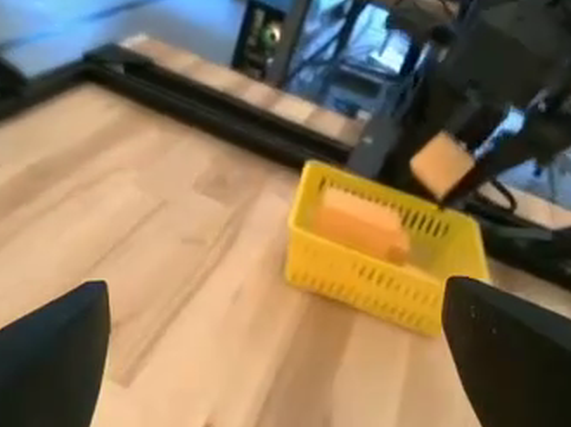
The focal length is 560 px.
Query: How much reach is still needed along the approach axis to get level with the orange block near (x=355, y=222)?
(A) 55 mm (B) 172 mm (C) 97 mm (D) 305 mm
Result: D
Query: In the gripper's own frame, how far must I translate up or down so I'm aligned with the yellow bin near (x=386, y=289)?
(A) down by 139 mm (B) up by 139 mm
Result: A
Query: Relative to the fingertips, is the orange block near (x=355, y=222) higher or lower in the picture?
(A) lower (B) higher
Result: B
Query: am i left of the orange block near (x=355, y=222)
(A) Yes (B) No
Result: A
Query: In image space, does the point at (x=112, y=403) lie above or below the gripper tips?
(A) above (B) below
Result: B
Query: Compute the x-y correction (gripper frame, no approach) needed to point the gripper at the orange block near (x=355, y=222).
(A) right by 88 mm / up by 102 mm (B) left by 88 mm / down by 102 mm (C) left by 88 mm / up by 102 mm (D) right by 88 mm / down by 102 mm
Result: D
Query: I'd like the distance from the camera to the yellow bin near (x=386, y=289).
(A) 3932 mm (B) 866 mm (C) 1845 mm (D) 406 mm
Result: D
